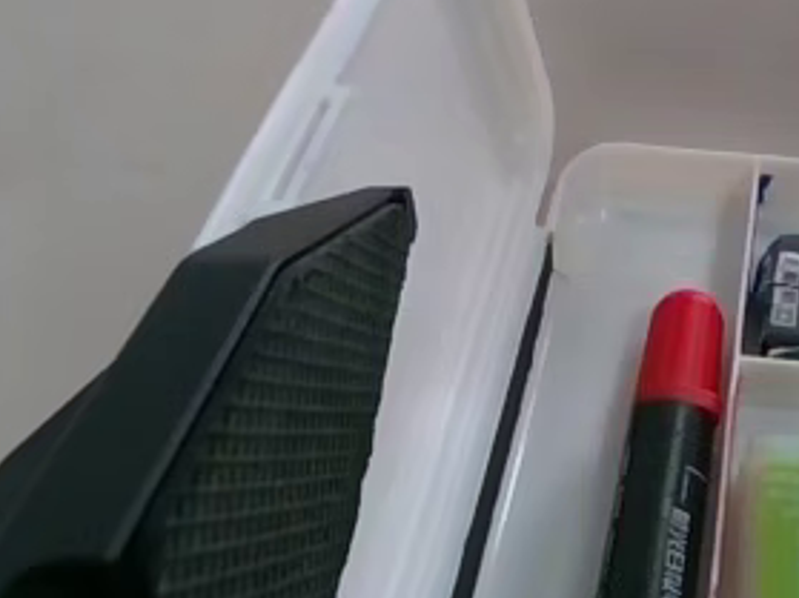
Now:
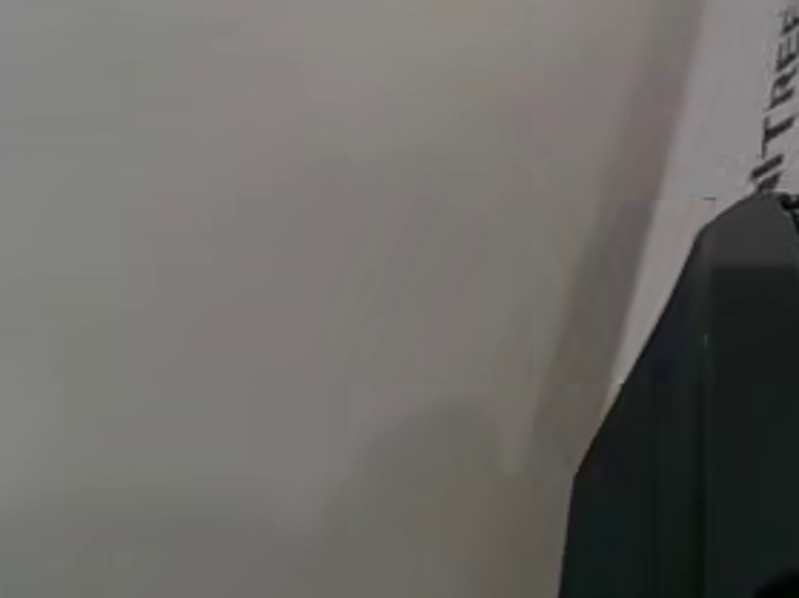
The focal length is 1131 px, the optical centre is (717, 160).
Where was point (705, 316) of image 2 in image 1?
on the gripper
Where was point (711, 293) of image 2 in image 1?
on the gripper
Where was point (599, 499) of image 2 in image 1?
on the gripper
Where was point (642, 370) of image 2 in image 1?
on the gripper
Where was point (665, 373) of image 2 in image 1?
on the gripper
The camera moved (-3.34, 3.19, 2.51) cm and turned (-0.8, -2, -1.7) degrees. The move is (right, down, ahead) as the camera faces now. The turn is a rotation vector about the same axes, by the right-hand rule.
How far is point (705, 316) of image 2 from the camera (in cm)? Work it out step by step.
In image 1: it moves with the camera, so can't triangulate
Depth by eye ≈ 7.2 cm
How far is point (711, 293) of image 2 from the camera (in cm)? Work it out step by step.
In image 1: it moves with the camera, so can't triangulate
Depth by eye ≈ 7.4 cm
